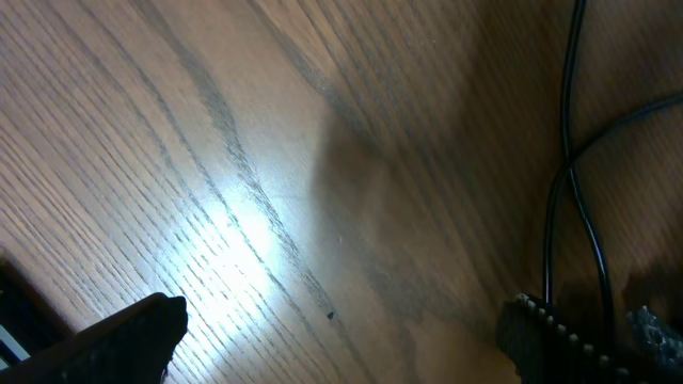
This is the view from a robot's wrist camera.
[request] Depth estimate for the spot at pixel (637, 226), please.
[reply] About 18.0 centimeters from the camera.
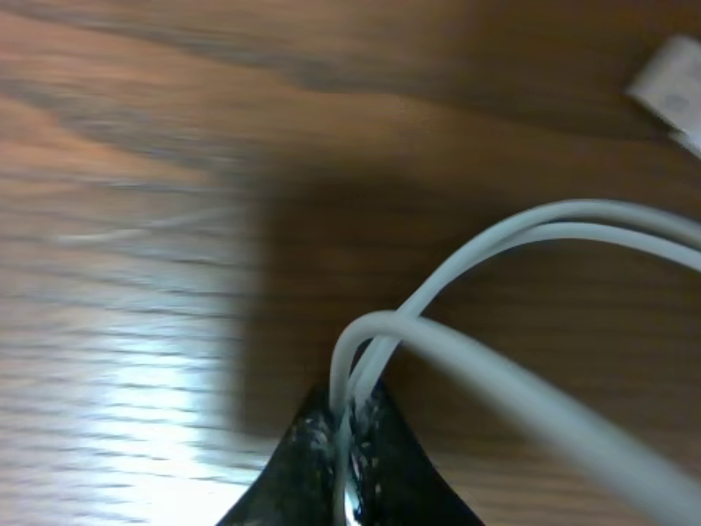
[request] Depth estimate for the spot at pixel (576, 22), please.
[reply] About 8.8 centimeters from the camera.
